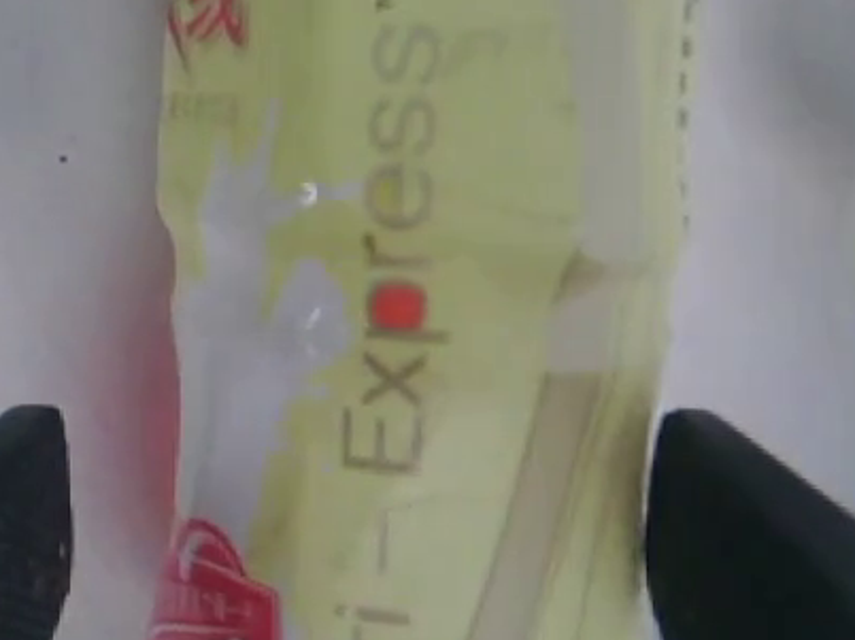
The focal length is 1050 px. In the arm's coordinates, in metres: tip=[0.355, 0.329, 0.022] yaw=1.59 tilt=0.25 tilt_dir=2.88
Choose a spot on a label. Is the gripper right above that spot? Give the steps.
Label: at (413, 258)
Where the gripper would land: (351, 471)
Gap right in the image: about 0.005 m
Gap up in the image: about 0.028 m
Image right, in the arm's axes = (cos(yaw), sin(yaw)) = (cos(1.59), sin(1.59)) = (-0.019, 1.000)
Image up, in the arm's axes = (-sin(yaw), cos(yaw)) = (-1.000, -0.019)
Move = gap right * image right + gap up * image up = 0.005 * (-0.019, 1.000) + 0.028 * (-1.000, -0.019) = (-0.028, 0.004) m
Target = tip + move = (0.355, 0.329) + (-0.028, 0.004) = (0.327, 0.333) m
Distance to move = sqrt((-0.028)^2 + 0.004^2) = 0.028 m
Lined up (within 0.02 m)? 0.028 >= 0.02, so no
